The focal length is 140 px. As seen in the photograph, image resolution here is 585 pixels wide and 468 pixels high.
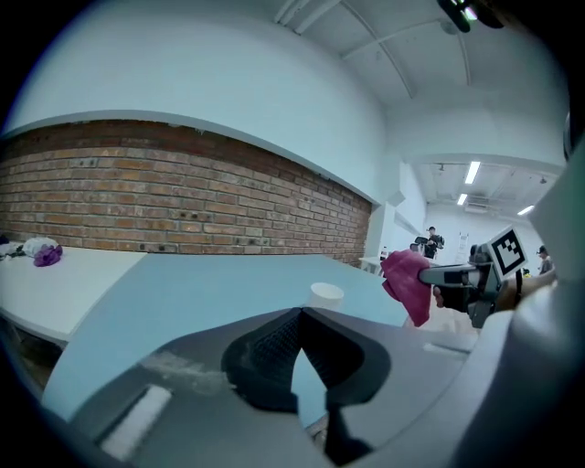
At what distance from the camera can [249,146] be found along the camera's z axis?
2.327 feet

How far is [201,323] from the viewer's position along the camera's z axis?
0.240 m

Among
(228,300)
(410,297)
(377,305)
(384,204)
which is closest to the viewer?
(410,297)

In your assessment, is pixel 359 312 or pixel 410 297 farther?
pixel 359 312

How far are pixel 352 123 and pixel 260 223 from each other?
1.221 metres

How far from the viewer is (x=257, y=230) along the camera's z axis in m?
0.838

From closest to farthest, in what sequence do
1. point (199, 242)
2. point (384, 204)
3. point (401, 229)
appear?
point (199, 242) < point (384, 204) < point (401, 229)

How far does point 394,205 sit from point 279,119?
1715mm

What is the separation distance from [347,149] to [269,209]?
84.6 centimetres

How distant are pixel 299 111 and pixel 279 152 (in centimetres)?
32.2

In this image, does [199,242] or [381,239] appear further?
[381,239]

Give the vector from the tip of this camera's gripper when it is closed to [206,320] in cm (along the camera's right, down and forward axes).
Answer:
(-20.6, 13.4, 14.2)

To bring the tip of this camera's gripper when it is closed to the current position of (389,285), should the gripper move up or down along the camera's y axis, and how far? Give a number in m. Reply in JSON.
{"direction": "down", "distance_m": 0.046}

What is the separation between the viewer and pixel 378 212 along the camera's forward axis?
152.3cm

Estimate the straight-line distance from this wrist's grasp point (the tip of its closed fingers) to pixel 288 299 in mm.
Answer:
341

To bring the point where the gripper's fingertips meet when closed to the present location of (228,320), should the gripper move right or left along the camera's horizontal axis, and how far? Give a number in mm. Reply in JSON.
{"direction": "left", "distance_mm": 160}

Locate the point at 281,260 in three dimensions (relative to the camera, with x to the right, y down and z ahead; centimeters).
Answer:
(-7.3, 14.3, 82.8)

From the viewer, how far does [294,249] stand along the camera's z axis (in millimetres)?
1027

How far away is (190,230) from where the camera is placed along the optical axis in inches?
24.40

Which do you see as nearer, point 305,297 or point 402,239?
point 305,297

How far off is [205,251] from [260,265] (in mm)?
323

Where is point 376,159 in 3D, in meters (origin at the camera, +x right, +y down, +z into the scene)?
(0.928, -0.884, 1.304)

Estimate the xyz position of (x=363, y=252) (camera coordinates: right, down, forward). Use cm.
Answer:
(89.0, 19.7, 165.8)

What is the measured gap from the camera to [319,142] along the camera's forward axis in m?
0.832

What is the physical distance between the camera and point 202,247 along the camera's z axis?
666mm

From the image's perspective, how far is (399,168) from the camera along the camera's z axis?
4.289ft

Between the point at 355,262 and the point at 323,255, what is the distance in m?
0.674
